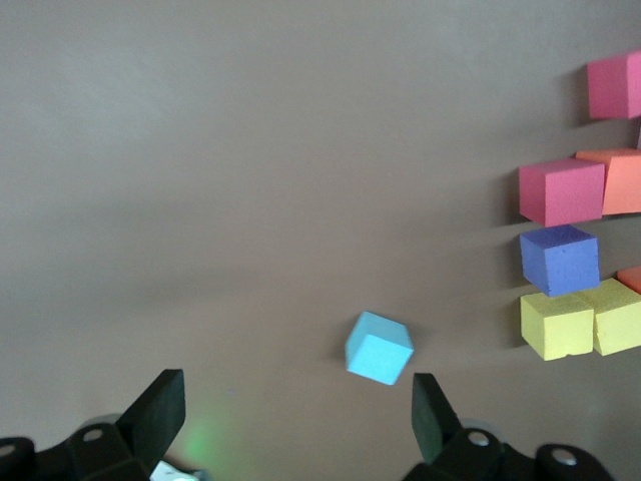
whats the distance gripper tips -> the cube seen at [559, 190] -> 14.8 inches
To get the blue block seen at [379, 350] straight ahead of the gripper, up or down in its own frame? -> down
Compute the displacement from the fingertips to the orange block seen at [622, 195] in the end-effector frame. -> 12.9 inches right, then 3.6 inches up, then 10.1 inches forward
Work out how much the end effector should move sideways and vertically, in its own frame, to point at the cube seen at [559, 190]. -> 10.2 inches right, then 3.8 inches up
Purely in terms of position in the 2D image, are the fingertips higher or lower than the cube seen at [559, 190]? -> lower
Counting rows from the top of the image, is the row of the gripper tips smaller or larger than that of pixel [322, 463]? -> smaller
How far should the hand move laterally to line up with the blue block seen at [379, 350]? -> 3.1 inches right
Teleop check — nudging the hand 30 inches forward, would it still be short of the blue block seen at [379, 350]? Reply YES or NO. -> NO
